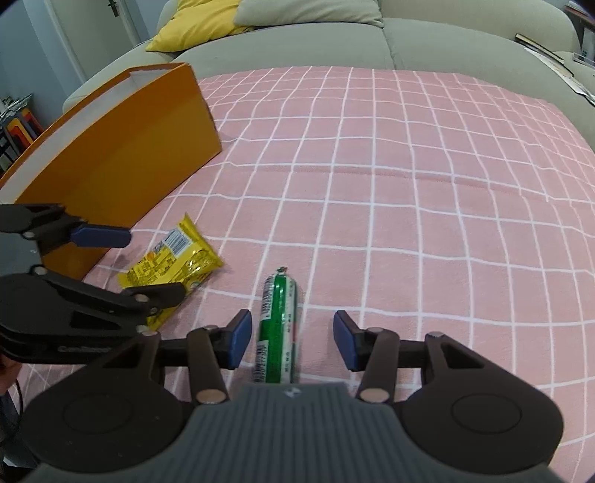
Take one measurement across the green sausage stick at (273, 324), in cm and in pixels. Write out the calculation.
Physical size ≈ 1.8 cm
Edges: (260, 323), (294, 326)
Size in the image = √((294 − 260)² + (326 − 323)²) = 34 px
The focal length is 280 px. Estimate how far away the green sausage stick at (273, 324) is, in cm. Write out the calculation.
Distance from the camera = focal length × physical size / size in the image = 280 × 1.8 / 34 = 14.8 cm
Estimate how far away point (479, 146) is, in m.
0.238
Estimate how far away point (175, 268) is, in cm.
18.9
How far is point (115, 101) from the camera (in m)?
0.312
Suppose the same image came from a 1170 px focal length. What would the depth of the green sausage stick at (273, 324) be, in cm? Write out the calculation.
Distance from the camera = focal length × physical size / size in the image = 1170 × 1.8 / 34 = 61.9 cm
